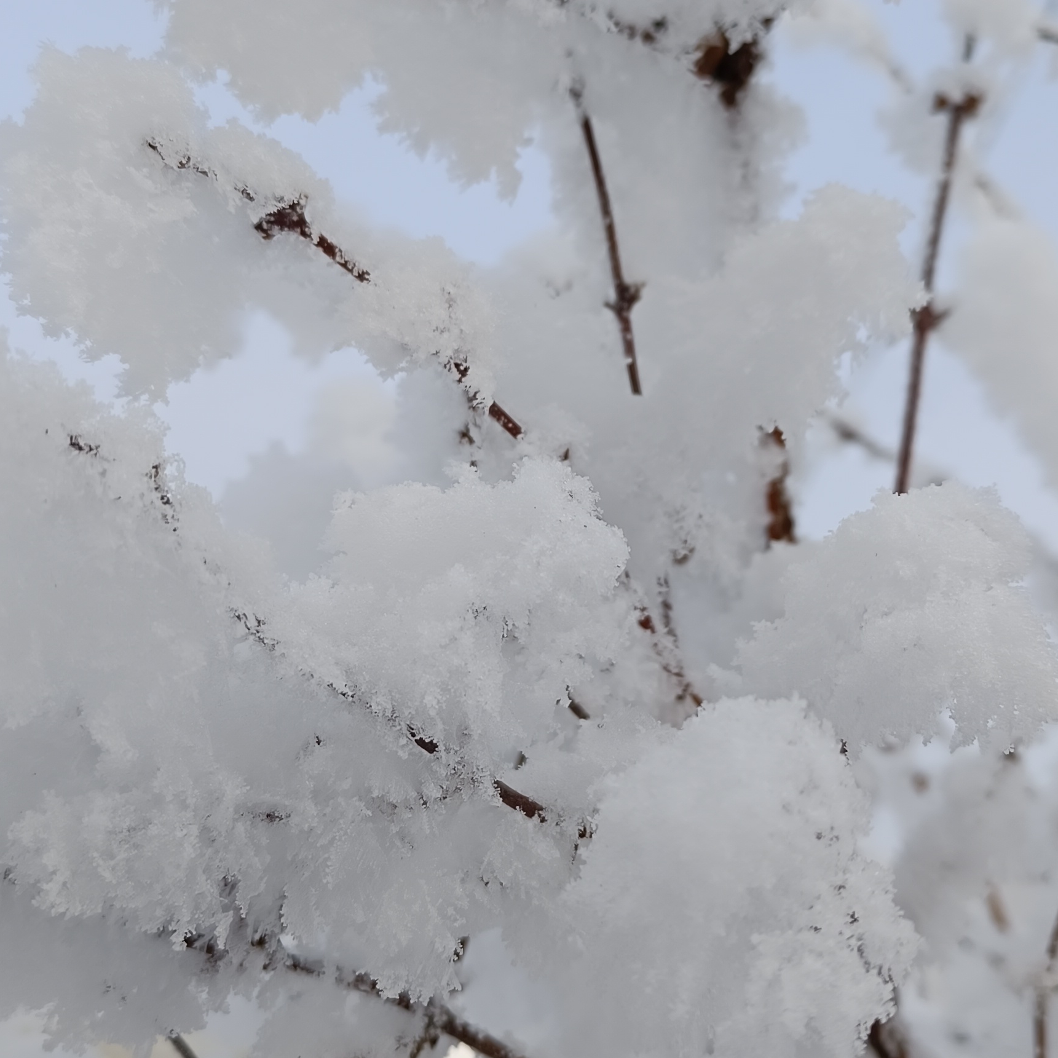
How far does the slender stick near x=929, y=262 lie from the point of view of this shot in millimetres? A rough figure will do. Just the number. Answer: 208
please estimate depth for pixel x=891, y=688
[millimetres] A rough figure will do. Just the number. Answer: 124
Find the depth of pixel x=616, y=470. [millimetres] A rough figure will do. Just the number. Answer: 165
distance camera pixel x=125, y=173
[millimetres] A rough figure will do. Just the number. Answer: 132
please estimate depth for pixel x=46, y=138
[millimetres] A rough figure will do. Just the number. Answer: 129
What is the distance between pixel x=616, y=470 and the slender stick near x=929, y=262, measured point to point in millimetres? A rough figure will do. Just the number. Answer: 82
